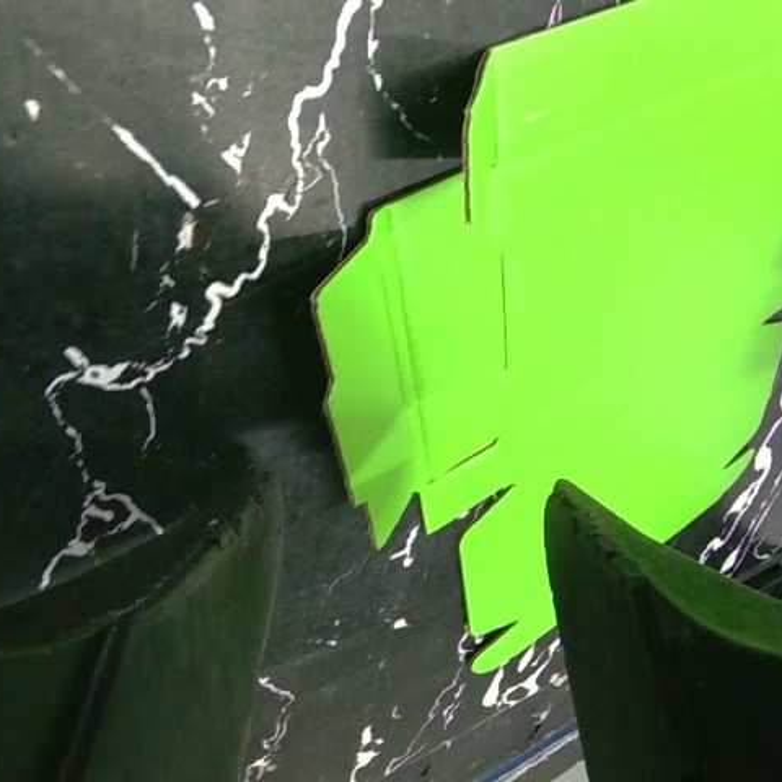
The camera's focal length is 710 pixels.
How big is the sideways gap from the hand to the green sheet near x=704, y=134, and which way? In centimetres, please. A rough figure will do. Right: 8 centimetres.
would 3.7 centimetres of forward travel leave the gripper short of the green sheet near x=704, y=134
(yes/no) Yes.
